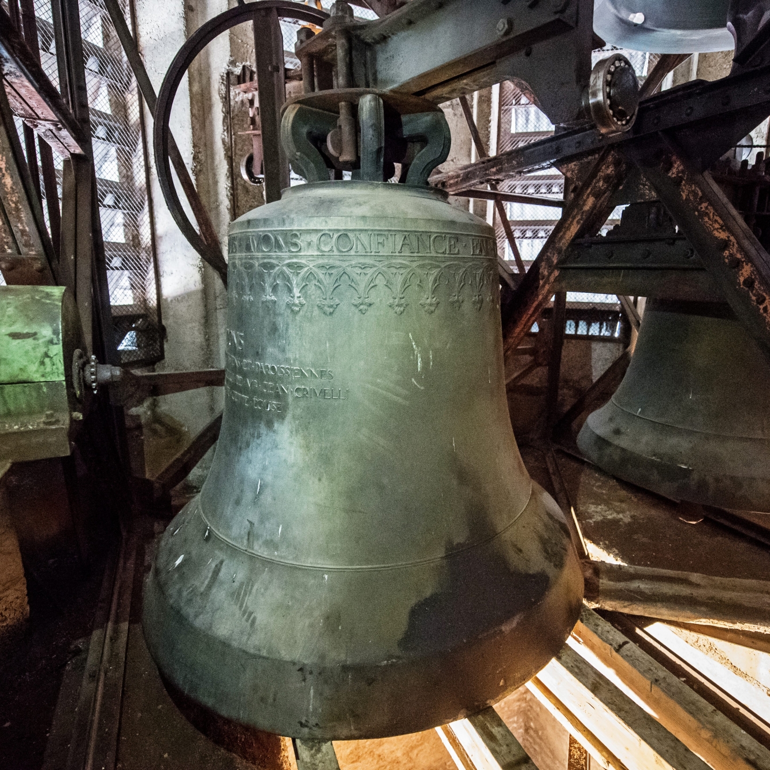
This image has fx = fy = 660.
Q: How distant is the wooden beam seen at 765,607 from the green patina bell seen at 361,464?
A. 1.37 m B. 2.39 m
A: A. 1.37 m
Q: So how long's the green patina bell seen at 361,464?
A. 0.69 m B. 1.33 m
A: B. 1.33 m
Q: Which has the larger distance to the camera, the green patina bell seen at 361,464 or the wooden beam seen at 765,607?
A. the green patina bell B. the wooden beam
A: B. the wooden beam
